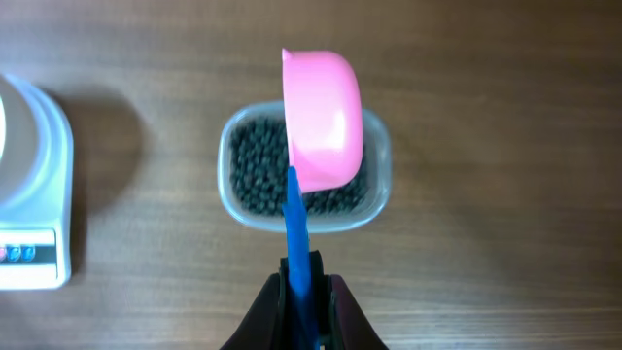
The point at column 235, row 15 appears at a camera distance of 0.374 metres.
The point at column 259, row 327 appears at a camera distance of 0.063 metres.
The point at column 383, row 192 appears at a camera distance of 0.297 metres.
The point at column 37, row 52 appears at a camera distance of 0.357 metres.
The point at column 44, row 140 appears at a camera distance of 0.309 metres.
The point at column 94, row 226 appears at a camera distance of 0.349 metres.
